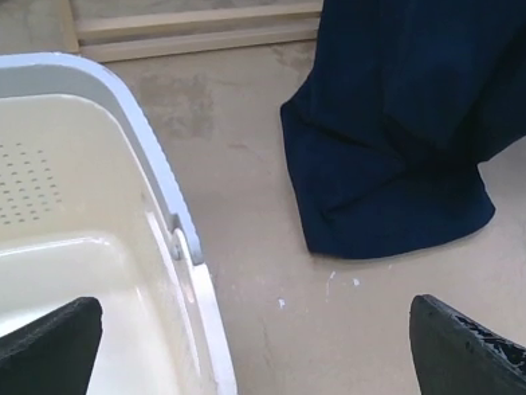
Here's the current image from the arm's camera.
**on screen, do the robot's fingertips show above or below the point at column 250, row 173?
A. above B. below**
B.

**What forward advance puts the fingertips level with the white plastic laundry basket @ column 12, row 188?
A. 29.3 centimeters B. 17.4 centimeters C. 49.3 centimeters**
B.

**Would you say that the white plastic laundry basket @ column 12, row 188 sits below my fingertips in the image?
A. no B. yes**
A.

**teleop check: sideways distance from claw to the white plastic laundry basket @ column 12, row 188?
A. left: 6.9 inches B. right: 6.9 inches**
A.

